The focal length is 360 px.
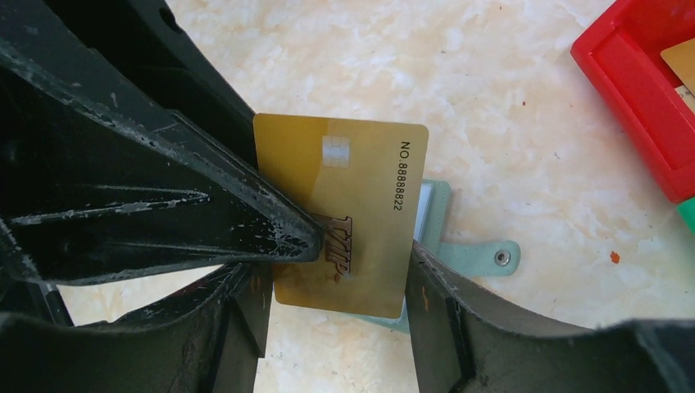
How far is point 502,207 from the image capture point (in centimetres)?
24.0

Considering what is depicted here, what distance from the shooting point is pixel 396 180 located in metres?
0.11

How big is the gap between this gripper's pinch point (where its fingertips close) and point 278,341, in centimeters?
14.2

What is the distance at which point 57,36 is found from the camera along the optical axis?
76 millimetres

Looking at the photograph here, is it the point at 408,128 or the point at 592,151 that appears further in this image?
the point at 592,151

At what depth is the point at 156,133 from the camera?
0.09 m

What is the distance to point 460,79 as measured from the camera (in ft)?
0.94

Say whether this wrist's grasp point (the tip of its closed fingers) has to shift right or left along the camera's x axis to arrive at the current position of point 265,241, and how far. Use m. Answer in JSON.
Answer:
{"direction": "left", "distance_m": 0.022}

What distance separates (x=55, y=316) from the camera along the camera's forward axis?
0.33 m

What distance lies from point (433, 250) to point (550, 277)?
0.07m

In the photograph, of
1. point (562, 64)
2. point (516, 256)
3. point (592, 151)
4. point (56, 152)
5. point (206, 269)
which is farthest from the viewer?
point (206, 269)

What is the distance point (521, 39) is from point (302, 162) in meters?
0.26

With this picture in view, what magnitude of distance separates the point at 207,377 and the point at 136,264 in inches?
1.95

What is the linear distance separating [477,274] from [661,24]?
194 millimetres

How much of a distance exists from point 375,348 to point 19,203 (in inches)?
7.89

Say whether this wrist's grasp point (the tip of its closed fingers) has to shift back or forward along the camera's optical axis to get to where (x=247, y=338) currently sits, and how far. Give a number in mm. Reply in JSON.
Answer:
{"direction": "back", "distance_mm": 46}

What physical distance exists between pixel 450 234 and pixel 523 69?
14.4 cm

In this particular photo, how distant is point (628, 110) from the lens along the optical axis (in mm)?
205

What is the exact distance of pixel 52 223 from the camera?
0.10 m

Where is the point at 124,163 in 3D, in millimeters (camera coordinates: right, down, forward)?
(-61, -10, 97)

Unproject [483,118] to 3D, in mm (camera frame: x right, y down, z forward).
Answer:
(103, -61, 267)

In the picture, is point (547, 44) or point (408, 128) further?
point (547, 44)

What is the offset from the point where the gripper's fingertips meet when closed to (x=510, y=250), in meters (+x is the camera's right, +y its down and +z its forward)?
(0.098, 0.010, 0.055)

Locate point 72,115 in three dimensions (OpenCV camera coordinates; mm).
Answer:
(-69, -21, 88)

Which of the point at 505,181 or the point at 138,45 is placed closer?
the point at 138,45

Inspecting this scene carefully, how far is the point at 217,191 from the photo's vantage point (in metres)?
0.10

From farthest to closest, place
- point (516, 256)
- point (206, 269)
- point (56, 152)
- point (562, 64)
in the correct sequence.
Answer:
point (206, 269)
point (562, 64)
point (516, 256)
point (56, 152)
